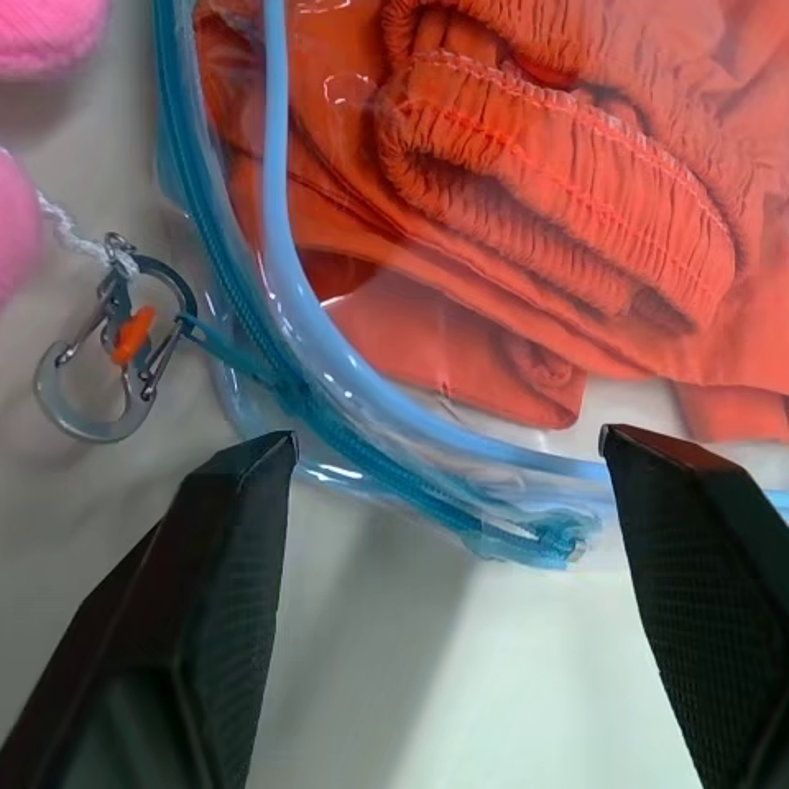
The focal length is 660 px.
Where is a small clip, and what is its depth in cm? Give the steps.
Location: (125, 327)
Opposite edges: (69, 432), (161, 261)
Span in the image = sqrt((161 - 69)**2 + (432 - 261)**2) = 194 px
Physical span ~ 2.9 cm
Depth = focal length * physical span / span in the image = 660 * 2.9 / 194 = 9.9 cm
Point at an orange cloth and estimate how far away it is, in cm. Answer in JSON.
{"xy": [562, 179], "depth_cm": 10.9}
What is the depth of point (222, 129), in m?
0.103
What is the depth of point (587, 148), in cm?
11.0
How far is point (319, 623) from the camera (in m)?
0.106
